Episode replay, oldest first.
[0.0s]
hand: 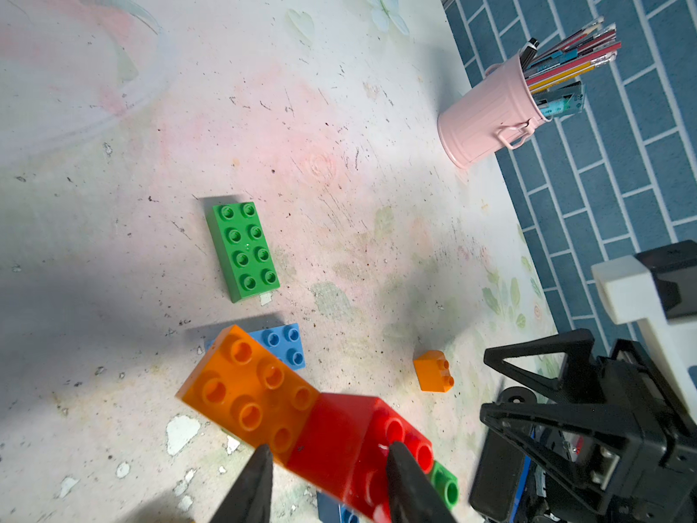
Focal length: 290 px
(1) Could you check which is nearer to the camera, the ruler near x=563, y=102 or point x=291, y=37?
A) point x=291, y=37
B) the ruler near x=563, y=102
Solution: A
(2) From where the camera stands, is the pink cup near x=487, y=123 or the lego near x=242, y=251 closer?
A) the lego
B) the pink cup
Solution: A
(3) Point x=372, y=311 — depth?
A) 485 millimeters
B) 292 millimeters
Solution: B
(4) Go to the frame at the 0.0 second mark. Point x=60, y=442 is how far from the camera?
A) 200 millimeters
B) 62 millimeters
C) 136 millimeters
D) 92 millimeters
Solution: C
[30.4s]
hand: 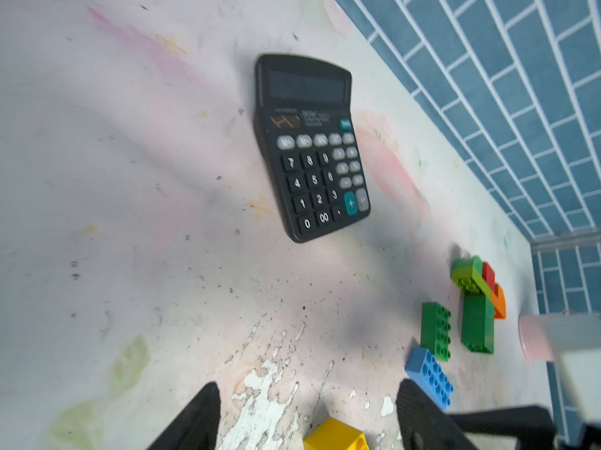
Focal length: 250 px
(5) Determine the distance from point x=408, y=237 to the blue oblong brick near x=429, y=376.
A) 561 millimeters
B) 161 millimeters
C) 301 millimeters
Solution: B
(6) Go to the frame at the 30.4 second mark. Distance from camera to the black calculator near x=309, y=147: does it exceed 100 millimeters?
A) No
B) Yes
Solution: B
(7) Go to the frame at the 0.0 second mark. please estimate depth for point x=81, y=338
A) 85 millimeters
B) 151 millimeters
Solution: B
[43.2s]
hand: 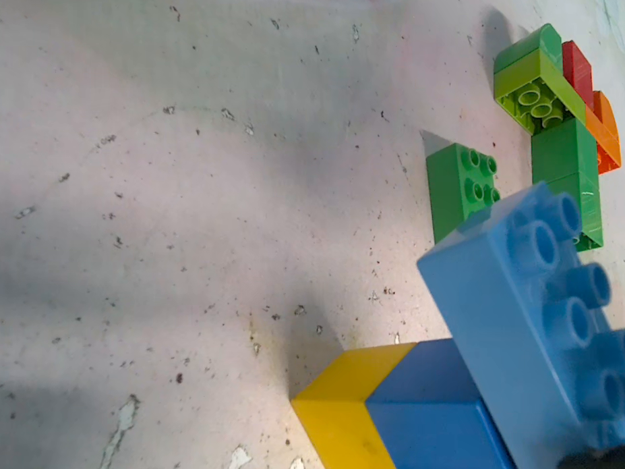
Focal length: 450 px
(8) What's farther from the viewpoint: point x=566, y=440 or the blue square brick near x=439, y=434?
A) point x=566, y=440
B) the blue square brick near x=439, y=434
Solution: B
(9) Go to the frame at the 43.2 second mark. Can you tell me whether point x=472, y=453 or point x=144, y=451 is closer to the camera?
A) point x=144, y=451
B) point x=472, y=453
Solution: B
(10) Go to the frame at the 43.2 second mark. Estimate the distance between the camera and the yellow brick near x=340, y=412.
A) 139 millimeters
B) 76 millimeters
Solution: A
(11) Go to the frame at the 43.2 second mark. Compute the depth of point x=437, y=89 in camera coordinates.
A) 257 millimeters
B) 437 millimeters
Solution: A
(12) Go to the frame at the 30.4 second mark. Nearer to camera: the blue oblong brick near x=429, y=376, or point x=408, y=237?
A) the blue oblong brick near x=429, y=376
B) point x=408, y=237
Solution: A
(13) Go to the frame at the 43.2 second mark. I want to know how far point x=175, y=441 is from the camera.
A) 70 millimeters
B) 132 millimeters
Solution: B
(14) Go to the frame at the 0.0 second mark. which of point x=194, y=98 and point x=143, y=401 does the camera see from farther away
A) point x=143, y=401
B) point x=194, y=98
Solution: B
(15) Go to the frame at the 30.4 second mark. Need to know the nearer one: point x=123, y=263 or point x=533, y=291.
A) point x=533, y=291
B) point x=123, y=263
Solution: B
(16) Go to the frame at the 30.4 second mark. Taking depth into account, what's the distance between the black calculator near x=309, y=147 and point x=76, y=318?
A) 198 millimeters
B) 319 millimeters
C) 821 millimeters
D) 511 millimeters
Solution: A
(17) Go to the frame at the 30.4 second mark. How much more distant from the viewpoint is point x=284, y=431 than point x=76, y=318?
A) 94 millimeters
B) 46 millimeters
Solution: B
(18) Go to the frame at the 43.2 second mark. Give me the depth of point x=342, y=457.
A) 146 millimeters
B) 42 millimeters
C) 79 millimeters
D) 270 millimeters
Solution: A
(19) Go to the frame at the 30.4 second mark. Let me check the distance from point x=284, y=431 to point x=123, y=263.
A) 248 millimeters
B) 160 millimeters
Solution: B
